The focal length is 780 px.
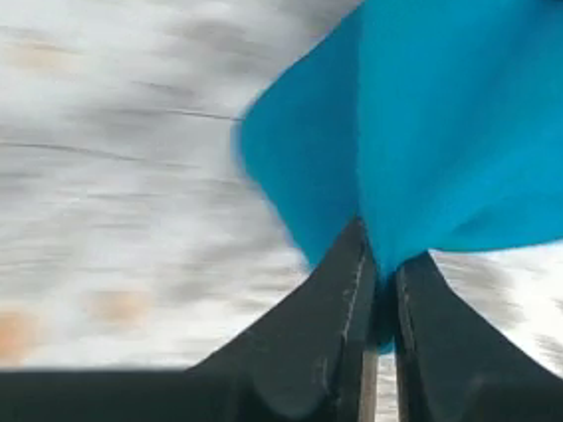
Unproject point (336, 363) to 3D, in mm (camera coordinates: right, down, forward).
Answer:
(6, 16, 83)

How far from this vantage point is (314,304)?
100 millimetres

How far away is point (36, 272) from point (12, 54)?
0.260 feet

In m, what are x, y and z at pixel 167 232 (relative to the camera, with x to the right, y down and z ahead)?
(-0.041, 0.008, 0.299)

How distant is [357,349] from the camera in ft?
0.290

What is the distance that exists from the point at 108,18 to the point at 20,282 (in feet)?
0.333

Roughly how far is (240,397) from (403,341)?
55mm

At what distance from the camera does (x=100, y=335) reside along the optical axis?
12.11 inches

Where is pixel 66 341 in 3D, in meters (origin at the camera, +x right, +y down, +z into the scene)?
(-0.079, 0.048, 0.307)

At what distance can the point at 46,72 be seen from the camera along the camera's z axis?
11.18 inches

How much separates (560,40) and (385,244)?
120 mm

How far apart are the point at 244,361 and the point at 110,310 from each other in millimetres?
230

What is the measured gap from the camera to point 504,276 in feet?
1.014

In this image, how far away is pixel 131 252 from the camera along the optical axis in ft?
0.986

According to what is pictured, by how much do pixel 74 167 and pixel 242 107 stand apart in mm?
64

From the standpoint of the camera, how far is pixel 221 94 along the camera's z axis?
0.288 m

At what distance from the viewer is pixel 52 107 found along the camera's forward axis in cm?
28.7

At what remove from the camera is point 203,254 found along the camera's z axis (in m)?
0.302
